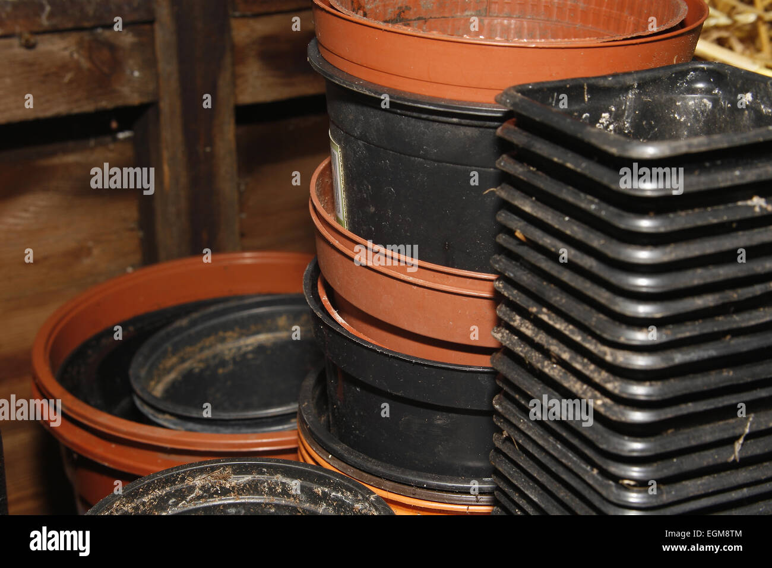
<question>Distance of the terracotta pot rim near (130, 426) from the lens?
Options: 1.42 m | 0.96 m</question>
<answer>0.96 m</answer>
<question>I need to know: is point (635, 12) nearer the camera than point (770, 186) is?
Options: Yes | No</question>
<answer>No</answer>
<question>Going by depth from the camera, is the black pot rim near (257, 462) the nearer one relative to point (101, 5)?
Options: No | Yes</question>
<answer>Yes</answer>
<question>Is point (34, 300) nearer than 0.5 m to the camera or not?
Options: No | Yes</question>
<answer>No</answer>
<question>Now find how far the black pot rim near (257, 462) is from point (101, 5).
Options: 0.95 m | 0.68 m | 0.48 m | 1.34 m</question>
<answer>0.48 m</answer>
